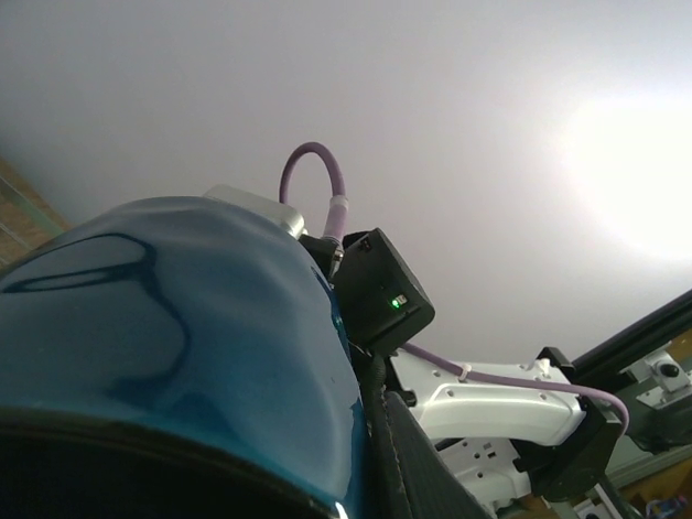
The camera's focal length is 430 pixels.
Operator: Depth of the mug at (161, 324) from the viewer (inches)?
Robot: 2.7 in
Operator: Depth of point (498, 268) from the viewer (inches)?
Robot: 27.8 in
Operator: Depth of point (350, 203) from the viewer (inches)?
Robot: 26.5 in
